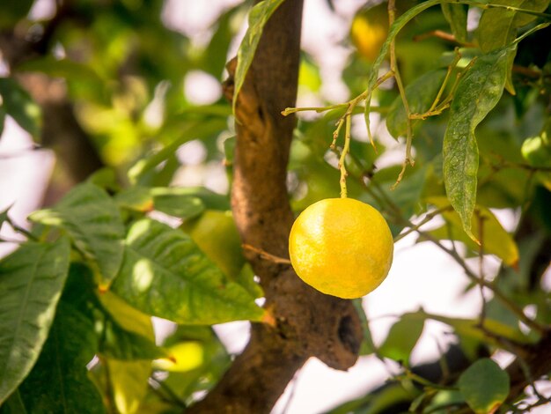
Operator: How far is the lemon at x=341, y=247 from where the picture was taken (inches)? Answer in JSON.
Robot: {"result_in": 26.2}
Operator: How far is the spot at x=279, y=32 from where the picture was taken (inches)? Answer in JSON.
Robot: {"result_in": 33.3}
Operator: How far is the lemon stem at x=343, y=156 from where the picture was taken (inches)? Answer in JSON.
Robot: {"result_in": 26.9}
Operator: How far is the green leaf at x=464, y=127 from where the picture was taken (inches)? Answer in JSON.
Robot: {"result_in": 25.6}
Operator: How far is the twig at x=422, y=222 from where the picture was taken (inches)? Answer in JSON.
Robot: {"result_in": 31.5}
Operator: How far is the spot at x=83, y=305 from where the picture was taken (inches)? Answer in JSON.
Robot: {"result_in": 33.6}
